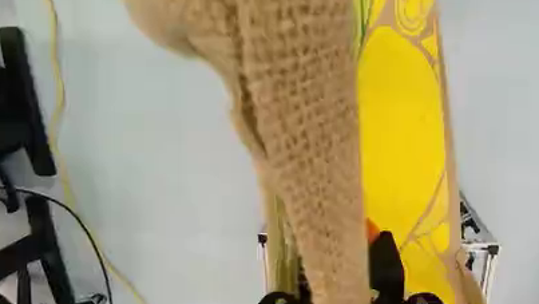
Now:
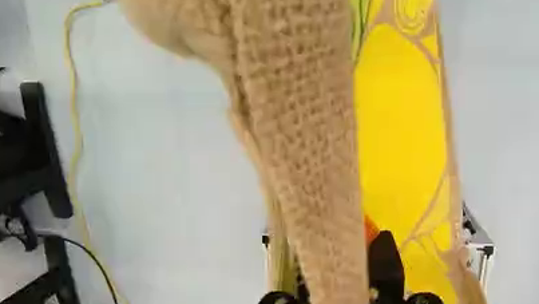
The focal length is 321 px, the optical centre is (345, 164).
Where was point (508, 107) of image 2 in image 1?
[520, 51]
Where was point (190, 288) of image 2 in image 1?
[180, 252]
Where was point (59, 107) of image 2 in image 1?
[39, 54]
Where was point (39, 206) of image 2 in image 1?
[19, 163]
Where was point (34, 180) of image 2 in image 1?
[13, 133]
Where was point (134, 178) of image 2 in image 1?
[119, 132]
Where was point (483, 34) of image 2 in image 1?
out of view
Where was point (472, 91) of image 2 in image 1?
[481, 33]
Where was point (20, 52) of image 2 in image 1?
out of view
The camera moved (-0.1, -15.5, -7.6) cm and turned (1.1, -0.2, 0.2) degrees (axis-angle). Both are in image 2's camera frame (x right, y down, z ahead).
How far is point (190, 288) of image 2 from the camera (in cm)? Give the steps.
In image 1: (180, 252)
Lens distortion: small
With the camera's turn undone = (180, 252) rotated by (-1.1, 0.2, -0.2) degrees = (181, 259)
Disparity in y = 259 - 288 = -29 px
Pixels from centre = 259 - 164 = 95 px
Depth = (focal length * move down - pixels from centre * move ahead) / disparity = (321 * (-15.5) - 95 * (-7.6)) / (-29) = (-4975.5 - (-722)) / (-29) = -4253.5 / (-29) = 146.7 cm
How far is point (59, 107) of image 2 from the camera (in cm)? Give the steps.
In image 1: (39, 54)
Lens distortion: small
With the camera's turn undone = (39, 54) rotated by (-1.1, 0.2, -0.2) degrees = (43, 62)
Disparity in y = 62 - 107 = -45 px
Pixels from centre = 62 - 164 = -102 px
Depth = (focal length * move down - pixels from centre * move ahead) / disparity = (321 * (-15.5) - (-102) * (-7.6)) / (-45) = (-4975.5 - 775.2) / (-45) = -5750.7 / (-45) = 127.8 cm
